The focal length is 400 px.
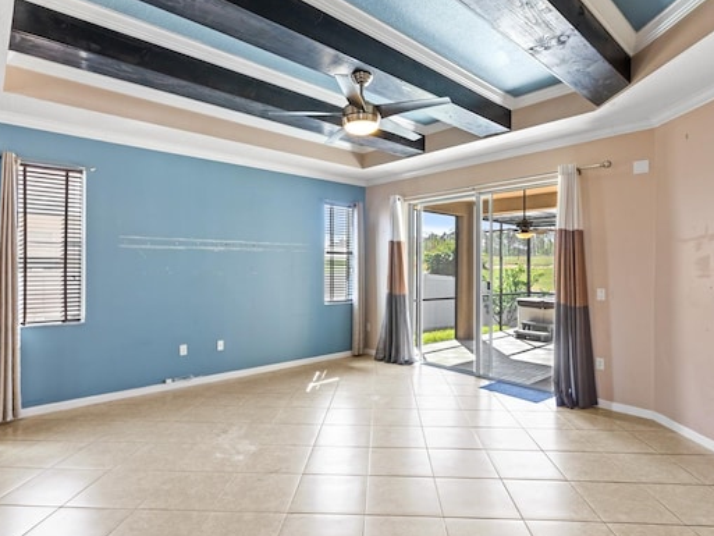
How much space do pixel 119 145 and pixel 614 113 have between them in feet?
15.9

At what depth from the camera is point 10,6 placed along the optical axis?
2317 mm

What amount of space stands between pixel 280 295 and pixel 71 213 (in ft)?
7.94

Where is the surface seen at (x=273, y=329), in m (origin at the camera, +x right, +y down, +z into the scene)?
(-1.10, 0.82, 5.51)

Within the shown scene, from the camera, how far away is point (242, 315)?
5.26 metres

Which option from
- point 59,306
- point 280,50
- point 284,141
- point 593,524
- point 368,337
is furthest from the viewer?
point 368,337

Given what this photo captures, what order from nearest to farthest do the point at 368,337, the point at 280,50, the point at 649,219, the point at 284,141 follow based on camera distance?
the point at 280,50, the point at 649,219, the point at 284,141, the point at 368,337

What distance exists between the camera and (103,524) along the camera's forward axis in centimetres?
232

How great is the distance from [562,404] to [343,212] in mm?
3928

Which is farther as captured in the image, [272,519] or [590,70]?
[590,70]

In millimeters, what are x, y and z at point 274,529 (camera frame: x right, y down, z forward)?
(-427, 1391, 2207)

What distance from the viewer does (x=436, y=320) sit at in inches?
259

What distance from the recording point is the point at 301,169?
5593 millimetres

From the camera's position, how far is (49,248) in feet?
13.3

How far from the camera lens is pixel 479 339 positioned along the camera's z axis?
199 inches

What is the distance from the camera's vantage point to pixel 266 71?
11.4 feet

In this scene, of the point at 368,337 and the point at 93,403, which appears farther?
the point at 368,337

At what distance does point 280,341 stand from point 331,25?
13.3 ft

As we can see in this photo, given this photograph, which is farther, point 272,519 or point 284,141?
point 284,141

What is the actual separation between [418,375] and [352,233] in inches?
93.0

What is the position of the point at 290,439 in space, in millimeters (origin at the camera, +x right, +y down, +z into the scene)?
(-526, 1381, 3328)

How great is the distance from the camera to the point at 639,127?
3.53 m

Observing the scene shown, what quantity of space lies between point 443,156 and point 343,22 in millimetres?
2608
